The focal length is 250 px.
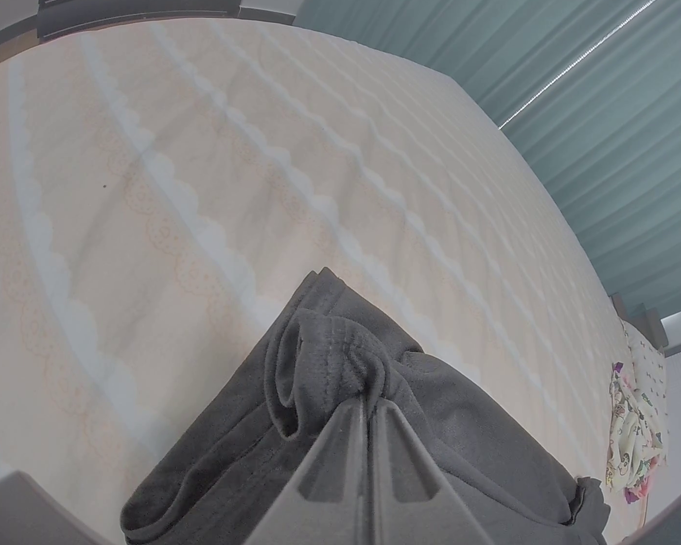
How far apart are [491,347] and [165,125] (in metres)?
0.321

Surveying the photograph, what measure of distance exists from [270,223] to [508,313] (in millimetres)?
263

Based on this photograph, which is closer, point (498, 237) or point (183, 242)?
point (183, 242)

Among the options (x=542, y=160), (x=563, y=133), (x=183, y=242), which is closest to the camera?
(x=183, y=242)

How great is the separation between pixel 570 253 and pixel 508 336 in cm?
66.2

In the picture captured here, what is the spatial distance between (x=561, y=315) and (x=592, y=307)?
1.323ft

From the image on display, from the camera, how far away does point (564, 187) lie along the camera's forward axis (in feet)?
3.486

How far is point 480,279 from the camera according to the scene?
0.793 ft

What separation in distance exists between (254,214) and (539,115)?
5.262 feet

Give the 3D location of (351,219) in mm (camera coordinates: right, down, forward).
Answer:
(8, -40, 188)

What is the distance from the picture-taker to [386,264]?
18.5cm

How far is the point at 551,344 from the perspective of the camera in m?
0.276

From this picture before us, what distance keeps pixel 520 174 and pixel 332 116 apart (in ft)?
2.364

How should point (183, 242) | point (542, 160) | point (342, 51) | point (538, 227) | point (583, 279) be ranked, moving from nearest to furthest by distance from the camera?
point (183, 242) → point (342, 51) → point (538, 227) → point (583, 279) → point (542, 160)

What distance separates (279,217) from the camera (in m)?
0.156

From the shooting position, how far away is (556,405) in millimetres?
227

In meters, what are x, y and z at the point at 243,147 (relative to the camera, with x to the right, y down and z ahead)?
(-0.072, -0.090, 0.167)

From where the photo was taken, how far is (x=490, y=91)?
107.2 centimetres

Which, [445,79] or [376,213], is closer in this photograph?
[376,213]

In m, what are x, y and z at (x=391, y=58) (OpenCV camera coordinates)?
(0.117, -0.557, 0.522)

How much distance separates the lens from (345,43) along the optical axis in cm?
41.7

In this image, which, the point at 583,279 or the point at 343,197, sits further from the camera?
the point at 583,279

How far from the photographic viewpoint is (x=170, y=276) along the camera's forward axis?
0.364ft
